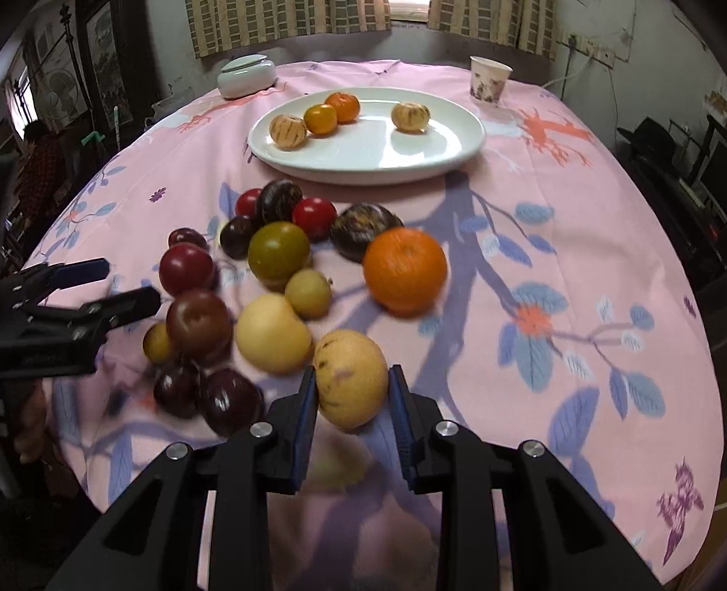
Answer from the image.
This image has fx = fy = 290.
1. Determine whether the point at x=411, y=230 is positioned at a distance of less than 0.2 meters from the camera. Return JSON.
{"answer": true}
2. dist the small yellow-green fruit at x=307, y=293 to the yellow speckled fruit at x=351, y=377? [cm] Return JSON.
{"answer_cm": 7}
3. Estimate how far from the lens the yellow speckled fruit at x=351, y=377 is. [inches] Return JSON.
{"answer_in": 4}
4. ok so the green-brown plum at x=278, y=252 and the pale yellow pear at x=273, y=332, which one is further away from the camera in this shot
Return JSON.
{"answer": "green-brown plum"}
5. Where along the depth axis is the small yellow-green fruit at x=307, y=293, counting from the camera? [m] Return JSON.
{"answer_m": 0.15}
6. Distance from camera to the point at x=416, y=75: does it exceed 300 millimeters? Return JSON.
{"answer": true}
